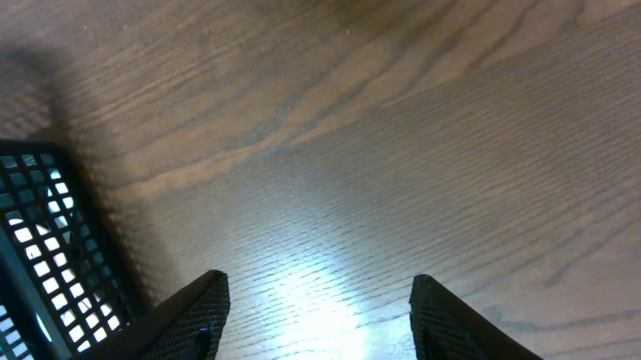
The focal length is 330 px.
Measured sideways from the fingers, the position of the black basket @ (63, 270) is 176 mm to the left.
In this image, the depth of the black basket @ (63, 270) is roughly 222 mm.
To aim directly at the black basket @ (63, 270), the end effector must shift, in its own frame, down.
